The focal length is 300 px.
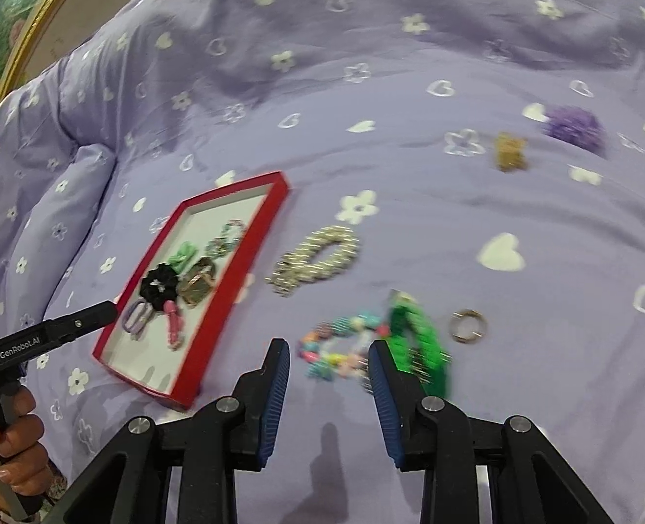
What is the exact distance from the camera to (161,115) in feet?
1.826

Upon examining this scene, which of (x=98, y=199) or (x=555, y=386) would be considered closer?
(x=555, y=386)

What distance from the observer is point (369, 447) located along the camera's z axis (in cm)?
15.1

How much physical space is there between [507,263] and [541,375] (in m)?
0.091

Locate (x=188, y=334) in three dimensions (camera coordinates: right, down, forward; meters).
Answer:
(-0.139, 0.075, 0.284)

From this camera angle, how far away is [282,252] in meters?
0.305

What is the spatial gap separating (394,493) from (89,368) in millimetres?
409

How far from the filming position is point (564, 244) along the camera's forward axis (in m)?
0.181

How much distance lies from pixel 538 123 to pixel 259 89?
47.4 centimetres

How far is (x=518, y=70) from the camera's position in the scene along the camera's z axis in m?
0.323

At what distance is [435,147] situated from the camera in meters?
0.307

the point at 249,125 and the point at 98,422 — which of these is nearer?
the point at 98,422

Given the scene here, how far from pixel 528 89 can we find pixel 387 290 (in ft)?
1.231

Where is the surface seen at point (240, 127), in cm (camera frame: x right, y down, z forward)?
(-15.5, -25.3, 51.3)

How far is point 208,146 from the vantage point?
528mm

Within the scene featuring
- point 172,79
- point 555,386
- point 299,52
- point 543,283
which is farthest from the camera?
point 172,79

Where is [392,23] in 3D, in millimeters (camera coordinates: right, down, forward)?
(119, -410, 386)

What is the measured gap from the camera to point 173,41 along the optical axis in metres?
0.443

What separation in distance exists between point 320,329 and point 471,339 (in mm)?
110

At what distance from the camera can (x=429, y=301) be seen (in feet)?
0.684

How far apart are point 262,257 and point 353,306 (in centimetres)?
12.7

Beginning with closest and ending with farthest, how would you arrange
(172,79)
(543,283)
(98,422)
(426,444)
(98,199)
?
(426,444)
(543,283)
(98,422)
(172,79)
(98,199)

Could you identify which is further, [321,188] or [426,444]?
[321,188]
